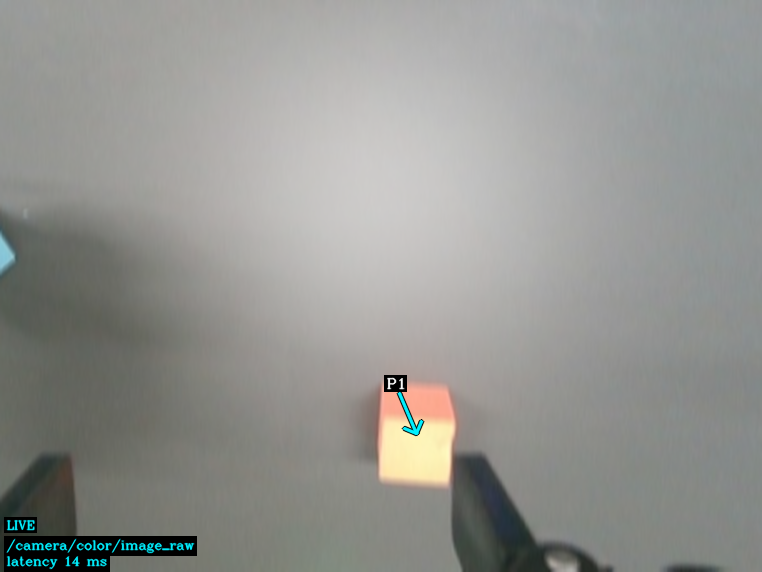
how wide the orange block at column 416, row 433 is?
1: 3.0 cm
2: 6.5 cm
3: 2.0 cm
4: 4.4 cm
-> 2
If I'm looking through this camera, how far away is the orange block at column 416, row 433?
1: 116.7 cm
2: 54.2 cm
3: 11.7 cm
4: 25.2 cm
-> 2
